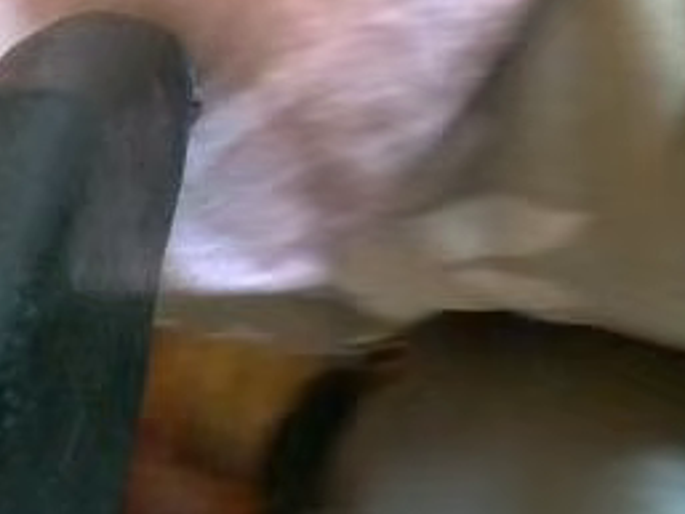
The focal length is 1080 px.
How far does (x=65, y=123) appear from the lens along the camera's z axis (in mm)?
70

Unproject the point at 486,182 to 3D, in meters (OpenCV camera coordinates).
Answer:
(0.015, -0.008, 0.110)

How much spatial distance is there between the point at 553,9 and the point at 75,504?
5.8 centimetres

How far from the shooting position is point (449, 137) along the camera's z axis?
0.103 m

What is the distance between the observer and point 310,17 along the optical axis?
0.296 feet

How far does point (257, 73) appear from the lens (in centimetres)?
9.4

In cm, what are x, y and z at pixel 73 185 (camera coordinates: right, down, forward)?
(-1.6, -0.4, 6.5)

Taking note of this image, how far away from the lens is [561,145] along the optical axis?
104 millimetres

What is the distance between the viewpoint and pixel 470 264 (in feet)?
0.400

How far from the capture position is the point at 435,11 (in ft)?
0.293

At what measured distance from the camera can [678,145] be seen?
0.328 feet

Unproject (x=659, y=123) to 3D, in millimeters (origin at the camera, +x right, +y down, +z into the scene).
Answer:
(30, -13, 99)

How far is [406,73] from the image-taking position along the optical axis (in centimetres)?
9.2

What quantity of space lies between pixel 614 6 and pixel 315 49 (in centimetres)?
2.7
